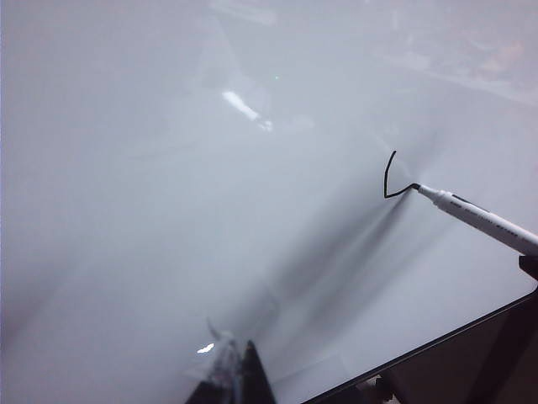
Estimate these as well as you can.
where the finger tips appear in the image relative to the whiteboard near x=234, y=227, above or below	below
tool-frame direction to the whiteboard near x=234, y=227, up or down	down
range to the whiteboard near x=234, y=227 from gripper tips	16.8 cm
